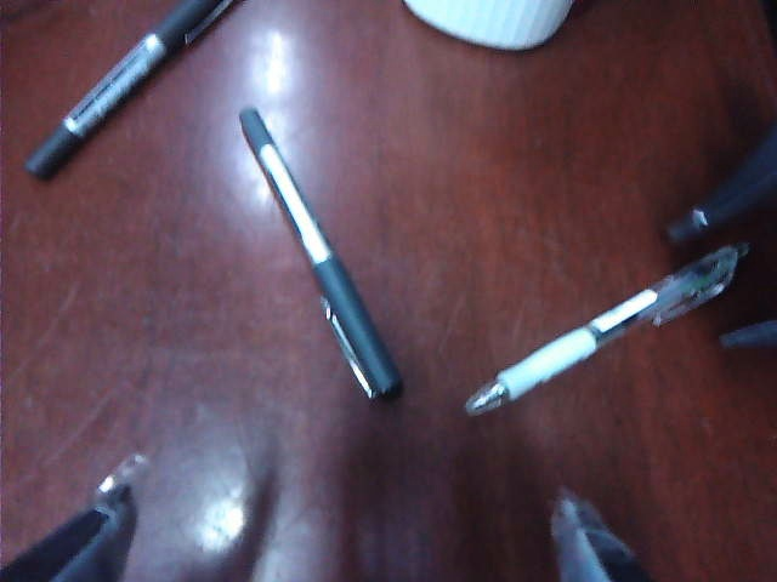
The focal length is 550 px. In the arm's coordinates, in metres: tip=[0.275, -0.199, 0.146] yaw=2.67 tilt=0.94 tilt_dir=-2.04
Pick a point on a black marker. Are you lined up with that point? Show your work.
Black marker: at (68, 140)
Spot straight below the gripper: (368, 529)
Offset right in the image ≈ -0.127 m
Offset up in the image ≈ 0.143 m
Image right, in the arm's axes = (cos(yaw), sin(yaw)) = (cos(2.67), sin(2.67)) = (-0.891, 0.454)
Image up, in the arm's axes = (-sin(yaw), cos(yaw)) = (-0.454, -0.891)
Move = offset right × image right + offset up × image up = -0.127 × (-0.891, 0.454) + 0.143 × (-0.454, -0.891) = (0.048, -0.185) m
New position = tip + move = (0.275, -0.199) + (0.048, -0.185) = (0.323, -0.384) m
Distance to move = √(0.048² + (-0.185)²) = 0.191 m
Lined up (within 0.02 m)? 0.191 ≥ 0.02, so no
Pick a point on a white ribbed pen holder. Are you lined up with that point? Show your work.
White ribbed pen holder: at (514, 24)
Spot straight below the gripper: (368, 529)
Offset right in the image ≈ 0.059 m
Offset up in the image ≈ 0.214 m
Image right, in the arm's axes = (cos(yaw), sin(yaw)) = (cos(2.67), sin(2.67)) = (-0.891, 0.454)
Image up, in the arm's axes = (-sin(yaw), cos(yaw)) = (-0.454, -0.891)
Move = offset right × image right + offset up × image up = 0.059 × (-0.891, 0.454) + 0.214 × (-0.454, -0.891) = (-0.150, -0.164) m
New position = tip + move = (0.275, -0.199) + (-0.150, -0.164) = (0.125, -0.363) m
Distance to move = √((-0.150)² + (-0.164)²) = 0.222 m
Lined up (within 0.02 m)? 0.222 ≥ 0.02, so no
